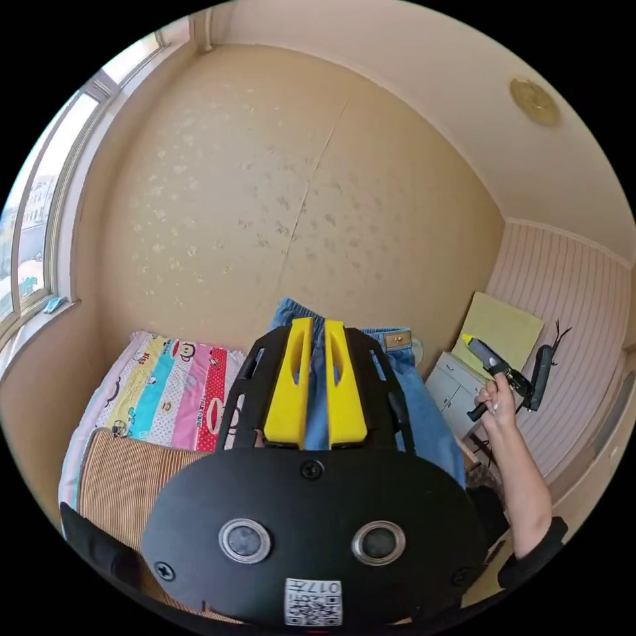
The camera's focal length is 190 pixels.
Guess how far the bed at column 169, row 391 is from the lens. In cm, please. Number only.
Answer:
64.0
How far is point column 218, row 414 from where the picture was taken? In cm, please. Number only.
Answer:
67.3
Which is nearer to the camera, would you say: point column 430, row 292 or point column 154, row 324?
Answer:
point column 154, row 324
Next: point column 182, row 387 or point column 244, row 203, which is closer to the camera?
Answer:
point column 182, row 387
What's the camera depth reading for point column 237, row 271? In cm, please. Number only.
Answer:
123.2
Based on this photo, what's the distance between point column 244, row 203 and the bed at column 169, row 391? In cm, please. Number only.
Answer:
117.9
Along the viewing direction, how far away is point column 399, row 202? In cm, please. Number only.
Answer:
128.8
